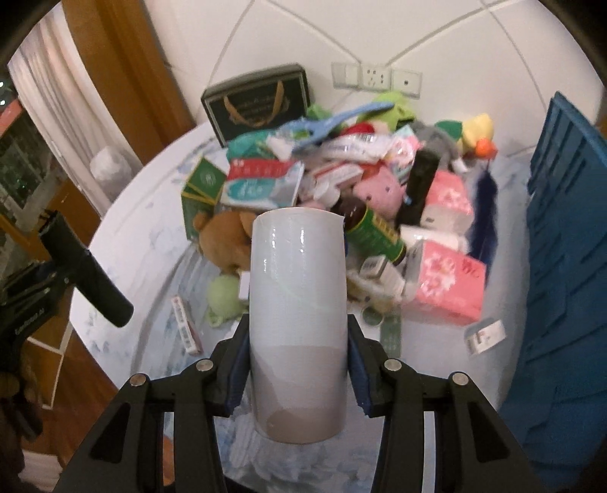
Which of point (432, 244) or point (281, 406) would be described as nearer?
point (281, 406)

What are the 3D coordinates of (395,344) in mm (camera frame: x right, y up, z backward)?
(119, -105, -260)

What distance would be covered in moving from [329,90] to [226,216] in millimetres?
549

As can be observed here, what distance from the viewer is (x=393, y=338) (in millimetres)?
264

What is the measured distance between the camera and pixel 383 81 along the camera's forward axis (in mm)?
478

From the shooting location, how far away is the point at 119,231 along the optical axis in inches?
20.64

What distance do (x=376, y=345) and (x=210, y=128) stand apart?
0.885 m

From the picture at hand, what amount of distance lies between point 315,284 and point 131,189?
82.6 centimetres

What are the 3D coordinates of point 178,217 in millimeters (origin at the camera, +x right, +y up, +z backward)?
(-283, 97, -495)

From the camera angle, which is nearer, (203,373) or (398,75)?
(203,373)

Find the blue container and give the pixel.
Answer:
[562, 247]

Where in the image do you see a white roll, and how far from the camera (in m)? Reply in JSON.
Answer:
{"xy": [298, 303], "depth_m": 0.090}

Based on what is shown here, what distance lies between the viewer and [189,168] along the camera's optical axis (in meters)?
0.600

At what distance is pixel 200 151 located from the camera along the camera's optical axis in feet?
2.094

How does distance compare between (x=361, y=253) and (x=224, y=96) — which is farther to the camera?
(x=224, y=96)

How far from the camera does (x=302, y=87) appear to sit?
19.64 inches

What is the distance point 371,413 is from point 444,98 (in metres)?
0.722

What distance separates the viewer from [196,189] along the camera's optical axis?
0.912ft

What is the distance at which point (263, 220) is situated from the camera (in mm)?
101
